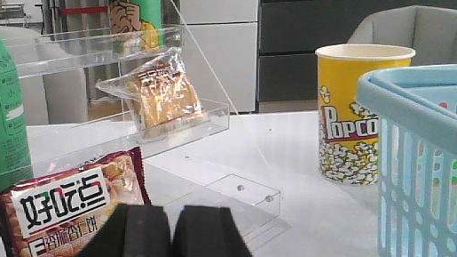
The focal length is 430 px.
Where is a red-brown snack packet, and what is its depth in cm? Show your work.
Pixel: (45, 217)
Opposite edges: (3, 244), (147, 194)
Apparent size = √((147 − 3)² + (244 − 194)²) = 152 px
Physical size ≈ 13.1 cm
Distance = focal length × physical size ÷ apparent size = 430 × 13.1 ÷ 152 = 37.1 cm
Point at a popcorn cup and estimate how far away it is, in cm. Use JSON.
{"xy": [347, 125], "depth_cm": 57.2}
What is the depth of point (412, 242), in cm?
35.3
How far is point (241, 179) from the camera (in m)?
0.631
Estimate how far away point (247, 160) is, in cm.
70.2
